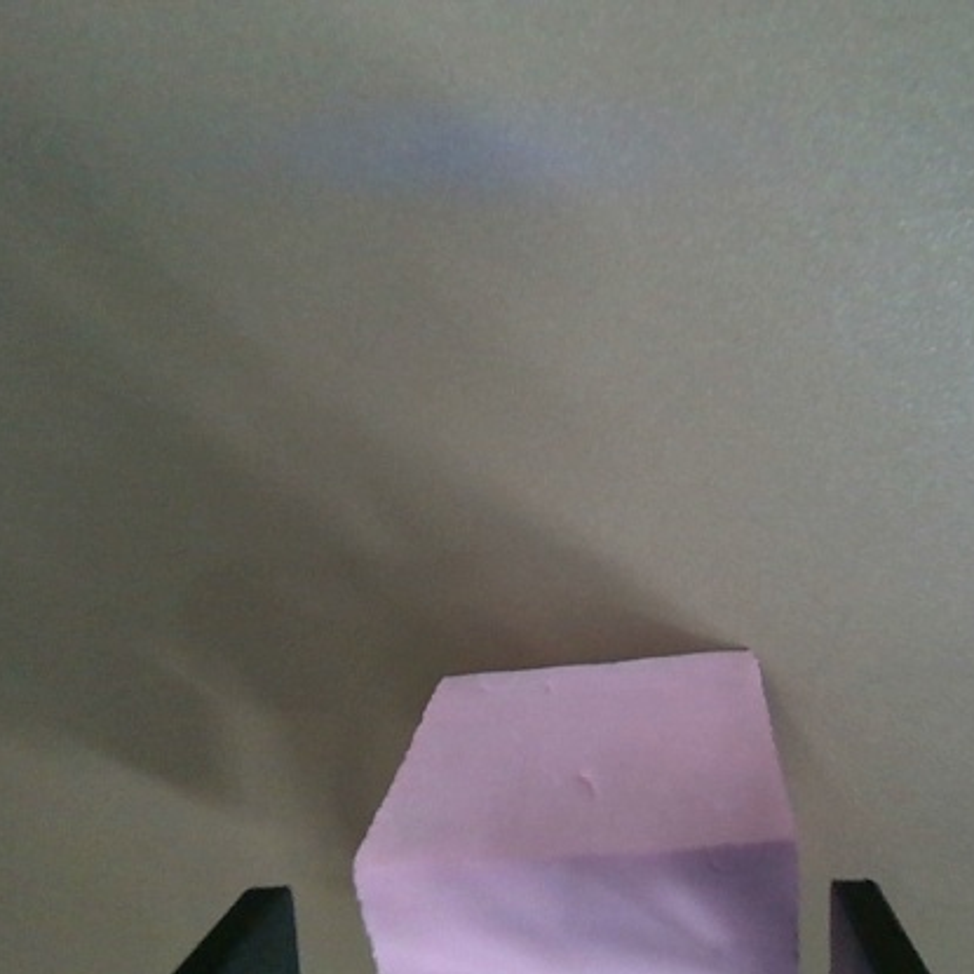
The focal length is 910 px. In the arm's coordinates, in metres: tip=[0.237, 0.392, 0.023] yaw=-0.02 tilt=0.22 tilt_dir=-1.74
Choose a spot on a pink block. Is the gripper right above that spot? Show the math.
Pink block: at (585, 902)
Where the gripper would land: (565, 897)
Error right in the picture: about 0.006 m
Error up in the picture: about 0.024 m
Picture right, in the arm's axes = (cos(yaw), sin(yaw)) = (cos(-0.02), sin(-0.02)) = (1.000, -0.020)
Picture up, in the arm's axes = (-sin(yaw), cos(yaw)) = (0.020, 1.000)
Move = error right * picture right + error up * picture up = 0.006 * (1.000, -0.020) + 0.024 * (0.020, 1.000) = (0.006, 0.024) m
Goal = tip + move = (0.237, 0.392) + (0.006, 0.024) = (0.243, 0.416) m
Length of the move = sqrt(0.006^2 + 0.024^2) = 0.025 m
Lined up (within 0.02 m)? 0.025 >= 0.02, so no
